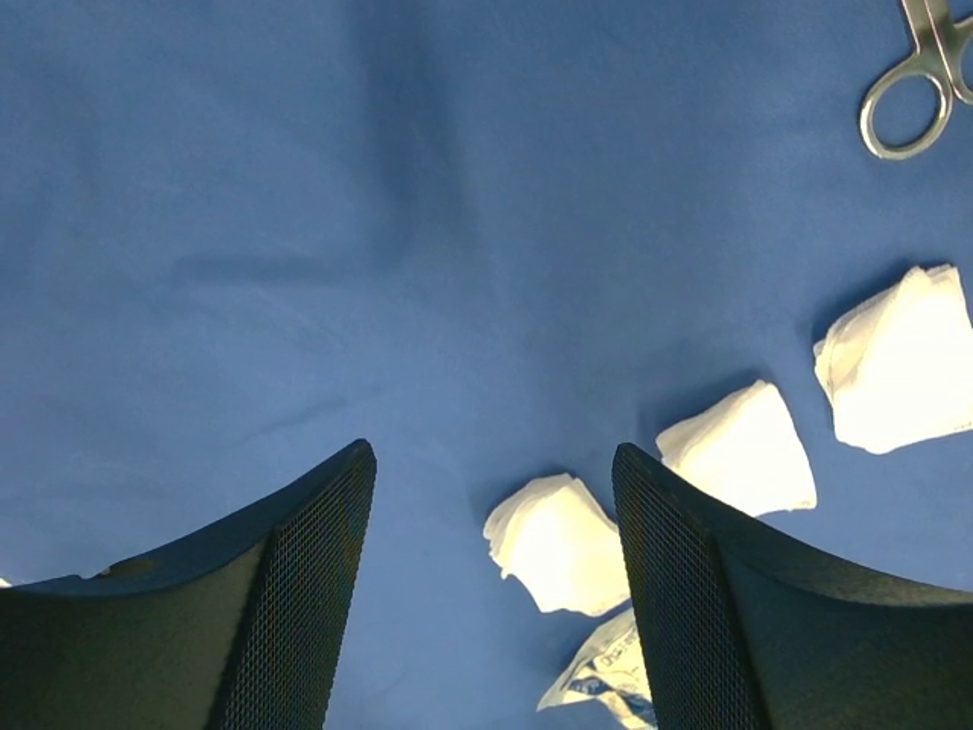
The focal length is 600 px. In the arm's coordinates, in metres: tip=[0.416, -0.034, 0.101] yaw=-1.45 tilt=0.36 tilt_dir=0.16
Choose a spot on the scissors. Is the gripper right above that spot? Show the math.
Scissors: pixel (940, 38)
Spot straight below the gripper: (497, 318)
Gap right in the image ≈ 0.130 m
Gap up in the image ≈ 0.092 m
Image right, in the arm's axes = (cos(yaw), sin(yaw)) = (cos(-1.45), sin(-1.45)) = (0.121, -0.993)
Image up, in the arm's axes = (-sin(yaw), cos(yaw)) = (0.993, 0.121)
Move = gap right × image right + gap up × image up = 0.130 × (0.121, -0.993) + 0.092 × (0.993, 0.121) = (0.107, -0.118) m
Goal = tip + move = (0.416, -0.034) + (0.107, -0.118) = (0.523, -0.152) m
Length of the move = √(0.107² + (-0.118)²) = 0.159 m
Lined up (within 0.02 m)? 0.159 ≥ 0.02, so no
